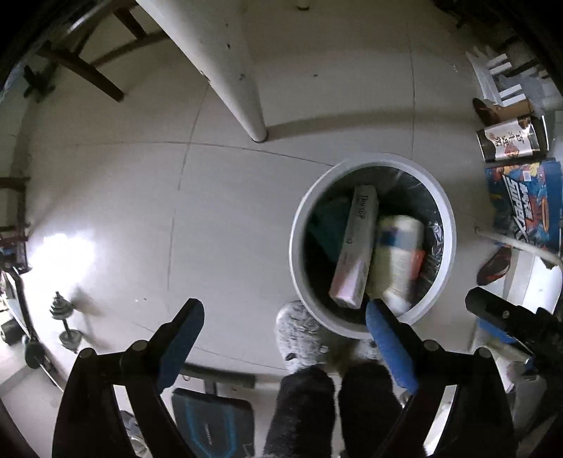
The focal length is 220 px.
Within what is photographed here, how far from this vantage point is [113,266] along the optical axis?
0.535 metres

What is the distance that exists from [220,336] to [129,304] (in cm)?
33.0

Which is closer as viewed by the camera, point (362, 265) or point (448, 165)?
point (362, 265)

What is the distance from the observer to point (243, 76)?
0.201 metres

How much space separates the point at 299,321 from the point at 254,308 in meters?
0.128

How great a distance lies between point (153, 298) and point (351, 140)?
0.697m

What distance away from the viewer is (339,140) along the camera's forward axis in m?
0.471

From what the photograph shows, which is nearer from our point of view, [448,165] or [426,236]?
[426,236]

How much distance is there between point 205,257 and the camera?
520 mm

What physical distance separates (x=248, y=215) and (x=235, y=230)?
0.049 m

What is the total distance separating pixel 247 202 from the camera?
0.499 m

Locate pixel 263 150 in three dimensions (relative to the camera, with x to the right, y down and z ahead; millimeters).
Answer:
(-43, -211, 483)

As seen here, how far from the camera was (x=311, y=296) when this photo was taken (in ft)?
0.863

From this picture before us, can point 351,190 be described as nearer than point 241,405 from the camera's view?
Yes

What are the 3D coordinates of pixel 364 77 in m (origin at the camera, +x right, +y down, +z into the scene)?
(0.227, -0.447, 0.439)

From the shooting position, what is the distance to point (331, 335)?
1.628 feet

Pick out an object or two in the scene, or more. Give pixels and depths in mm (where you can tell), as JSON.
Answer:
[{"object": "blue panel", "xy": [214, 424]}, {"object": "round white trash bin", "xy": [299, 226], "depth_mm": 251}, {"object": "colourful carton", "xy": [524, 208]}, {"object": "long white box", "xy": [354, 254], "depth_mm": 288}, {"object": "white table leg", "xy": [232, 70], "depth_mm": 178}]

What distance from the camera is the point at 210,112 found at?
0.469 meters
